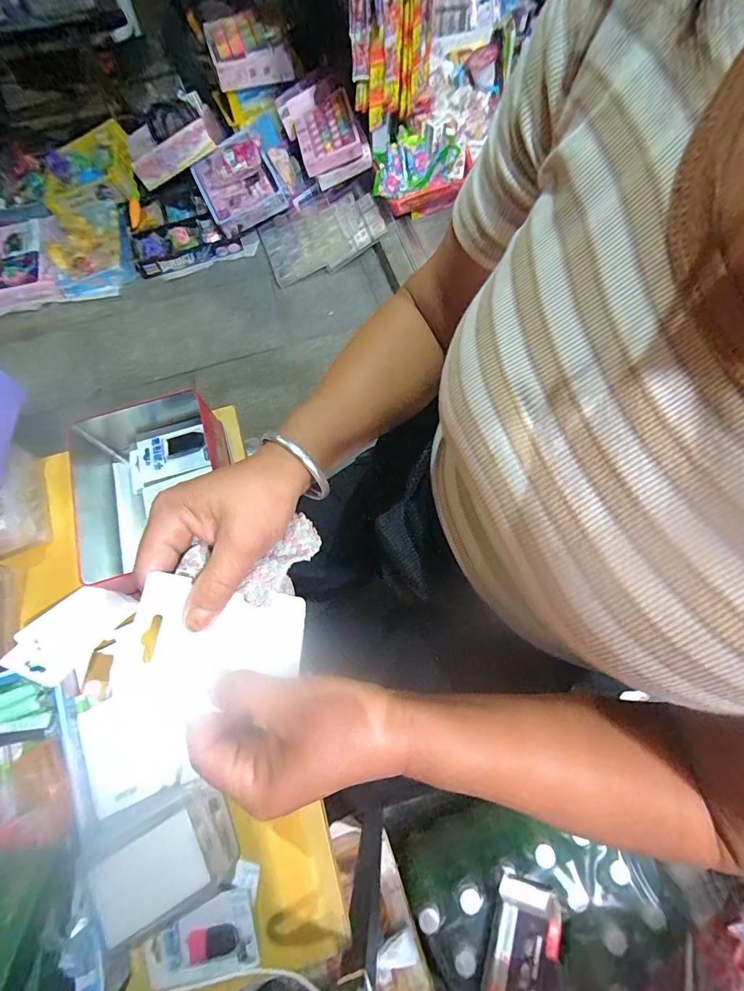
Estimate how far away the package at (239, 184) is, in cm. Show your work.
Edges: (222, 143), (262, 223)
True size ≈ 29.3 cm
Size in the image = √((262 - 222)² + (223 - 143)²) = 89 px
Focal length ≈ 420 px
Depth = focal length × true size / size in the image = 420 × 29.3 / 89 = 138.3 cm
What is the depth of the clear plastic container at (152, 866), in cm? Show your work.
Edges: (90, 894), (232, 824)
True size ≈ 14.2 cm
Size in the image = √((232 - 90)² + (894 - 824)²) = 158 px
Depth = focal length × true size / size in the image = 420 × 14.2 / 158 = 37.7 cm
